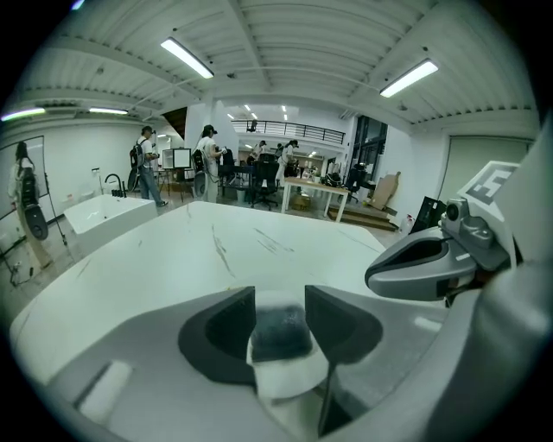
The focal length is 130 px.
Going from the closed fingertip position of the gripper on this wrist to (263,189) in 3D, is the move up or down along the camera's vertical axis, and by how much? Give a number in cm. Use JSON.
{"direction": "up", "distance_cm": 72.5}

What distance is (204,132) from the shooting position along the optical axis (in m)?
1.898

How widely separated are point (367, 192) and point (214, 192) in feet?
14.639

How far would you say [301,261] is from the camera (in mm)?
248

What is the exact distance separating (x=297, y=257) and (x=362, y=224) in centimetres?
313.1

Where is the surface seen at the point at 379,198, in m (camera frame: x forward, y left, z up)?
(3.397, -3.135, 0.723)

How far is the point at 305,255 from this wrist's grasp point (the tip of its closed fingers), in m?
0.167

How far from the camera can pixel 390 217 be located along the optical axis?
2891 millimetres

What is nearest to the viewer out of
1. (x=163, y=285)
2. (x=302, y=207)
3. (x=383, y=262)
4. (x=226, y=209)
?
(x=383, y=262)

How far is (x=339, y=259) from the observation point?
264 millimetres

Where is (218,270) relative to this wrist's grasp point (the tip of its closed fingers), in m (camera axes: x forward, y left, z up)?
(0.085, 0.106, -0.027)

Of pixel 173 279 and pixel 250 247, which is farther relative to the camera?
pixel 250 247

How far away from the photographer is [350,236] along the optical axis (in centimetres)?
37.0

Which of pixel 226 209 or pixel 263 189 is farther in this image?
pixel 263 189

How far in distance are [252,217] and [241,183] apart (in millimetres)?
2968

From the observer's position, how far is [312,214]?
2902 mm

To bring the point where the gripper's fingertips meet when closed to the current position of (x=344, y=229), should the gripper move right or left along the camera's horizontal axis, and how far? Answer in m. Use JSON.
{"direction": "right", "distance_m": 0.220}

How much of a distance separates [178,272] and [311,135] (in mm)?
6620

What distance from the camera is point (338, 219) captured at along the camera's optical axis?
195.1cm

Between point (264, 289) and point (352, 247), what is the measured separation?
25.9cm

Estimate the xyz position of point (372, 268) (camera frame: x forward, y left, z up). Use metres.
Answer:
(0.116, -0.100, -0.050)

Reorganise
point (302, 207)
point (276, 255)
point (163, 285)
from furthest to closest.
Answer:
point (302, 207)
point (276, 255)
point (163, 285)

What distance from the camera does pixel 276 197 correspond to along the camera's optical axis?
354.3 cm

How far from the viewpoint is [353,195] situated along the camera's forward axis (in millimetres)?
4168

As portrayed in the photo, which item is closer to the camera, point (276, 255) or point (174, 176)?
point (276, 255)

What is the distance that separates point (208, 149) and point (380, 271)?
2547 millimetres

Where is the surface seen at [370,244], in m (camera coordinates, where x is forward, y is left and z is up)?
(0.337, -0.273, -0.069)
